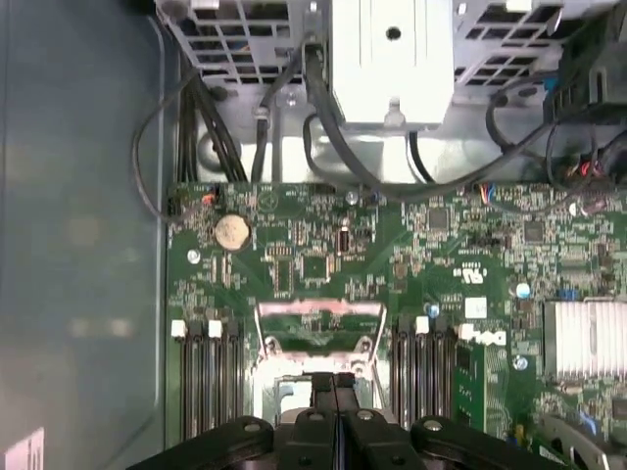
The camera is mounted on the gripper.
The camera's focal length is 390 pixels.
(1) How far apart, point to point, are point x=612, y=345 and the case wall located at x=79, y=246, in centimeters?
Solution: 28.0 cm
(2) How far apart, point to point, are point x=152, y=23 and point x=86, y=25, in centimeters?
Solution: 7.3 cm
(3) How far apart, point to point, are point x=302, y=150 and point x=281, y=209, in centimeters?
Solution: 4.3 cm
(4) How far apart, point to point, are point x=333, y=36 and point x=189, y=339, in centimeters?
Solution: 17.1 cm
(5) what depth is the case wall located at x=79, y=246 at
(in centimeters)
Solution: Its depth is about 14.6 cm.
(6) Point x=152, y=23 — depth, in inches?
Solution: 8.4 in or so.
